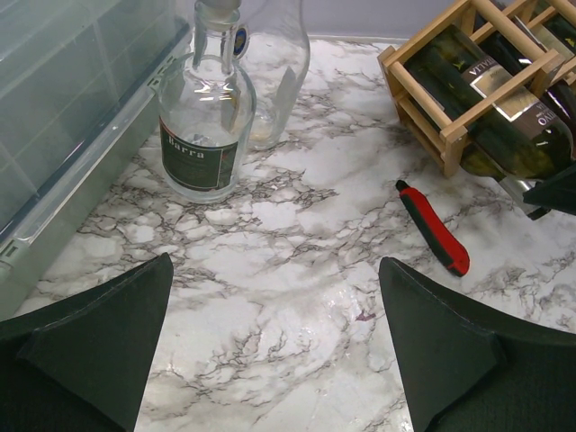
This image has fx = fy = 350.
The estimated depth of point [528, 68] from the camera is 340 millimetres.
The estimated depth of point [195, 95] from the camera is 308 millimetres.
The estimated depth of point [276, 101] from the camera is 429 millimetres.
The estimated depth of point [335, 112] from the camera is 570 millimetres.
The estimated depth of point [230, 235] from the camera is 420 millimetres.
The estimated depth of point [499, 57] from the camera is 480 millimetres.
